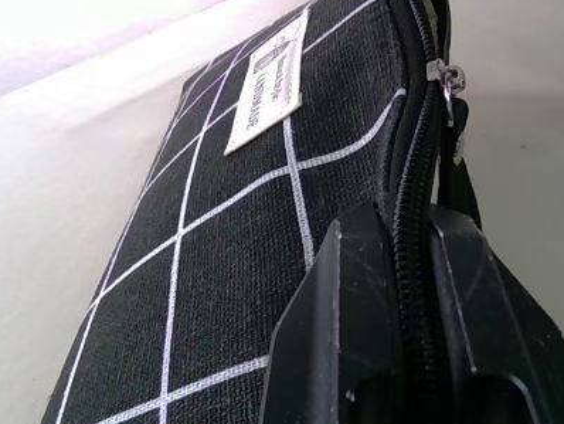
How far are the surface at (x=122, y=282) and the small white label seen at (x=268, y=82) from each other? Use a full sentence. The vector from the surface at (x=122, y=282) to the small white label seen at (x=268, y=82) has a length of 7.0 centimeters.
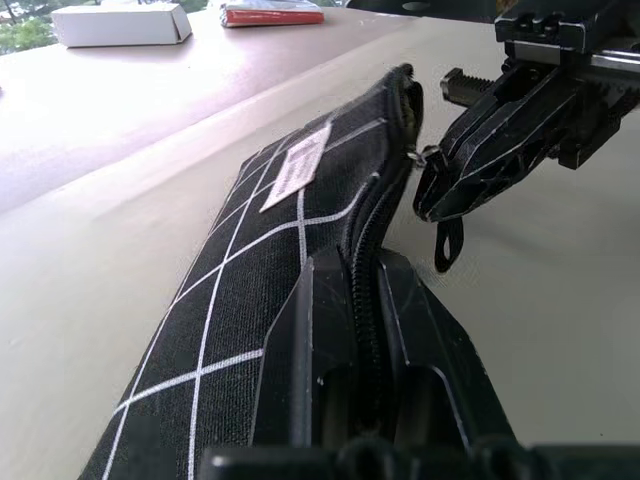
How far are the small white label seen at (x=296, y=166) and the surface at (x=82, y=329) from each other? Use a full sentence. The vector from the small white label seen at (x=296, y=166) to the surface at (x=82, y=329) has a length of 12.6 centimeters.
